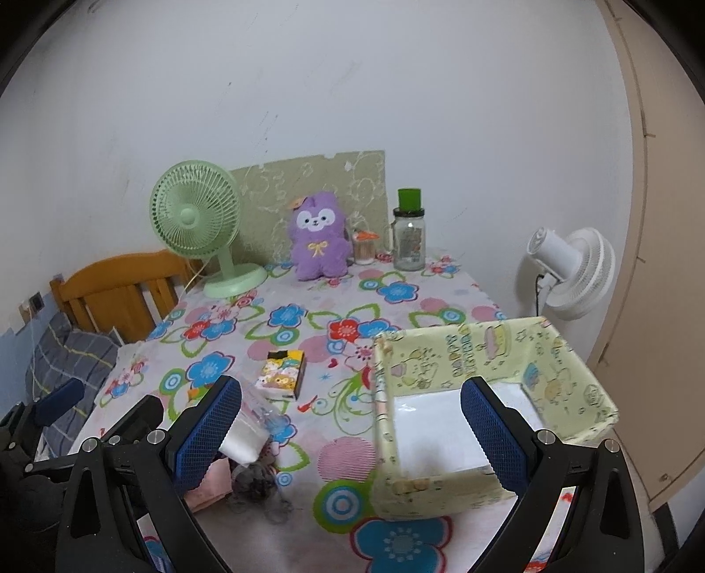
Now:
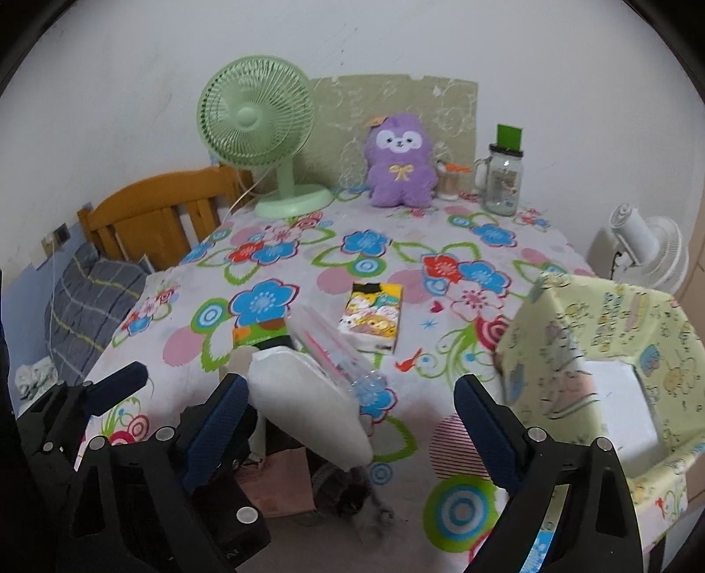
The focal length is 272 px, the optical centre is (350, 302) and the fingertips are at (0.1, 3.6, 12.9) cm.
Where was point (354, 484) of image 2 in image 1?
[257, 479]
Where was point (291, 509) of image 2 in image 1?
[219, 494]
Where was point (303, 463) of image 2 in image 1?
[227, 466]
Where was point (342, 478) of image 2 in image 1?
[245, 472]
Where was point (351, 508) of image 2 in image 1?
[256, 494]
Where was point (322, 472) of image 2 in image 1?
[236, 470]
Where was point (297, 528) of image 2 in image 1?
[231, 515]
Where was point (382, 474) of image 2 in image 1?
[285, 479]
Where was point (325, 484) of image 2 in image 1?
[238, 477]
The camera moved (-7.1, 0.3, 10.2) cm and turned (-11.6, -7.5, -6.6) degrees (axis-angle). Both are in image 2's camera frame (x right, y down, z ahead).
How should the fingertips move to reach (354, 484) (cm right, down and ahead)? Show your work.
Match in image 1: (257, 479)
Lens distortion: too large to triangulate
Depth ≈ 12.1 cm
Right of the camera ≈ 0.2 cm
Down from the camera ≈ 9.7 cm
From the fingertips = (right, down, depth) − fingertips = (0.2, 9.7, 12.1) − (0.1, 3.6, 12.9) = (0.1, 6.1, -0.8) cm
Between the fingers? no
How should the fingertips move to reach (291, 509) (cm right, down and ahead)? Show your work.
Match in image 1: (219, 494)
Lens distortion: too large to triangulate
Depth ≈ 11.0 cm
Right of the camera ≈ -3.1 cm
Down from the camera ≈ 10.9 cm
From the fingertips = (right, down, depth) − fingertips = (-3.1, 10.9, 11.0) − (0.1, 3.6, 12.9) = (-3.2, 7.3, -1.9) cm
Between the fingers? no
